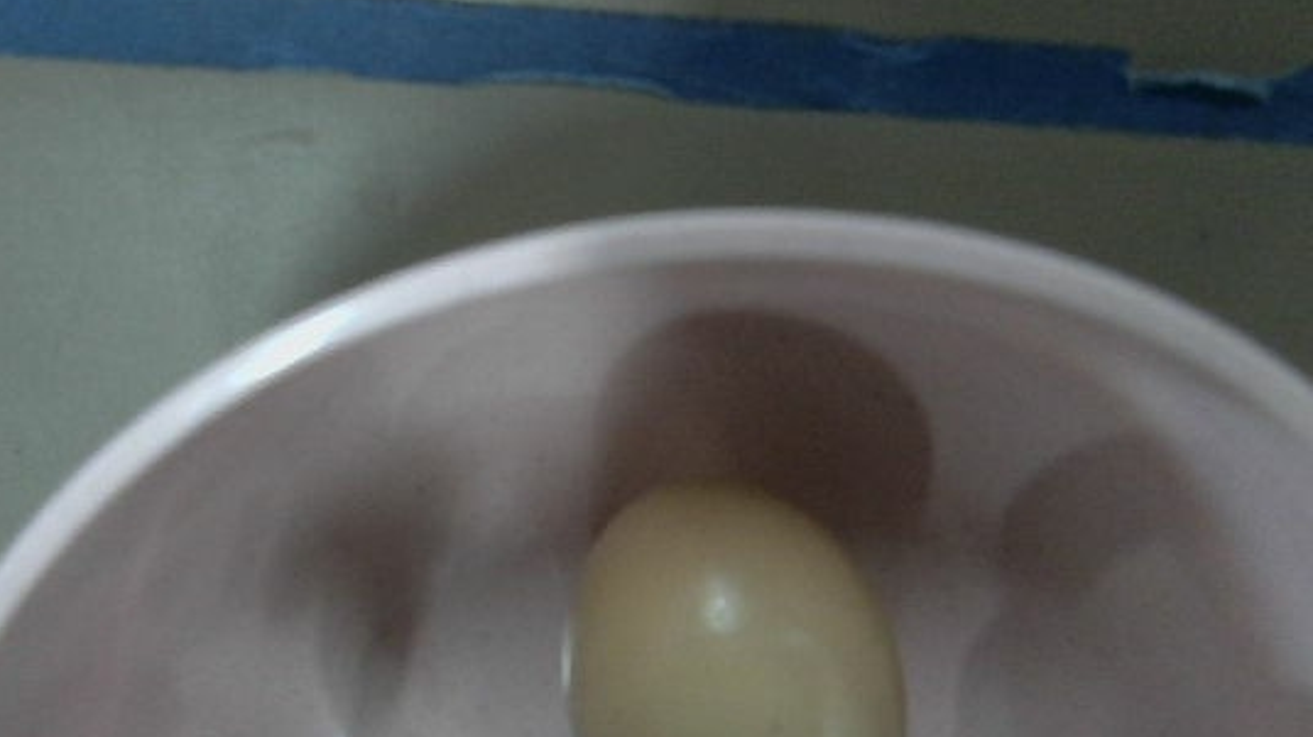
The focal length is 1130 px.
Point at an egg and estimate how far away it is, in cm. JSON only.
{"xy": [733, 689], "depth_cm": 13.5}
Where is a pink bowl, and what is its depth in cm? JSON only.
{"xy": [62, 640], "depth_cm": 12.9}
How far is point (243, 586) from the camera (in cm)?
14.7
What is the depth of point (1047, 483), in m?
0.141
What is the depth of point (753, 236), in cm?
13.1
